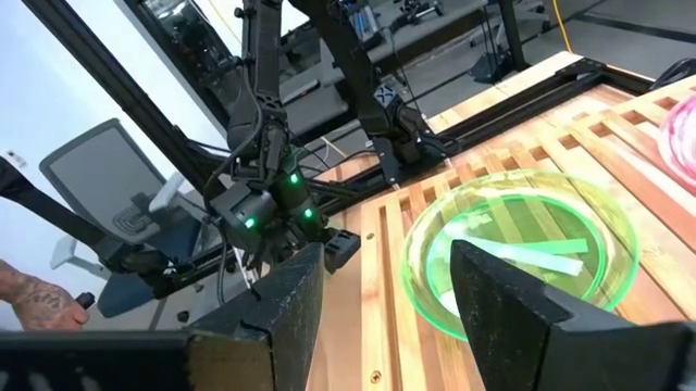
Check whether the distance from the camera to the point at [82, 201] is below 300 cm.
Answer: yes
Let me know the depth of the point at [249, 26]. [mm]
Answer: 434 mm
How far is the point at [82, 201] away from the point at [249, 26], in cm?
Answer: 186 cm
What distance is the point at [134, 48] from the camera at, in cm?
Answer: 309 cm
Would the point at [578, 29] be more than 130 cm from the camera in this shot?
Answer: yes
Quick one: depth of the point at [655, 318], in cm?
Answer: 19 cm
